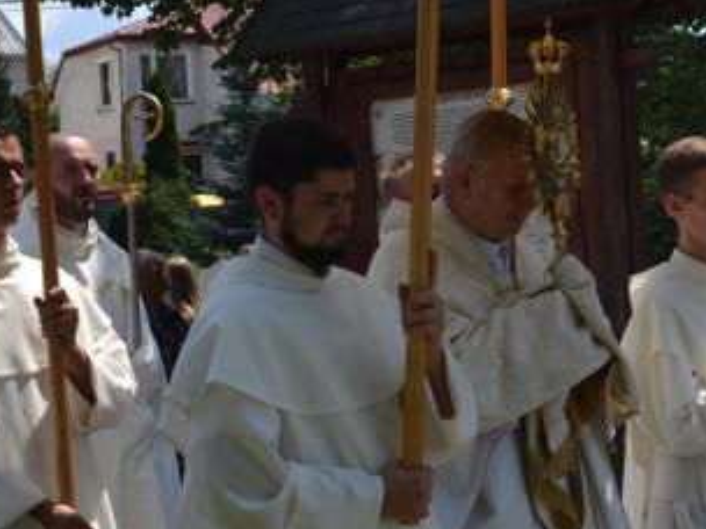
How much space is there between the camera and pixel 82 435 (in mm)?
5819

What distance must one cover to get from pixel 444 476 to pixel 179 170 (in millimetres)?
37253

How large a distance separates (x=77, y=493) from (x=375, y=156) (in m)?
3.78

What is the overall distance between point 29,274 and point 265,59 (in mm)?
3621

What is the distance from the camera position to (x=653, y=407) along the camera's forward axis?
6.30 m

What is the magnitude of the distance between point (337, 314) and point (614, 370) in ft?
3.74

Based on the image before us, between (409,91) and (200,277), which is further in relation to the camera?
(200,277)

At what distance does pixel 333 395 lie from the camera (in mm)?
4840

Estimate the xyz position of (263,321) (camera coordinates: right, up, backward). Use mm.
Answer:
(-208, -132, -4823)

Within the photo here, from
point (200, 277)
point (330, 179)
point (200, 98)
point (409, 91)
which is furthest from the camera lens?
point (200, 98)

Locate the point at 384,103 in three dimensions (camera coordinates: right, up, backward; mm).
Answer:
(136, 707, -9166)

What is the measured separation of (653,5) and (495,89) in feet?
6.86

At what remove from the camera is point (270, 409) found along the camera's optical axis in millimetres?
4725

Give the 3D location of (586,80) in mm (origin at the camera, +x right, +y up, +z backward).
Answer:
(943, 745, -8481)

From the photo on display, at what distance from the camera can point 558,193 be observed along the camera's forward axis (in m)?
5.55

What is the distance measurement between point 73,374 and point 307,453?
1.19 m

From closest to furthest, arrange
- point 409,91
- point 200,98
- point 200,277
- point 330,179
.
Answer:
point 330,179 → point 409,91 → point 200,277 → point 200,98

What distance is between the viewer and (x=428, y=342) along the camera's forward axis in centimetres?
482

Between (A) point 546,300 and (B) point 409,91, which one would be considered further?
(B) point 409,91

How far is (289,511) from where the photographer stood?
15.1ft

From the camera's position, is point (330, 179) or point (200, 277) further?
point (200, 277)

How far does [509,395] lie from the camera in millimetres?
5529

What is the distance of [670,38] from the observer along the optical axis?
12961mm
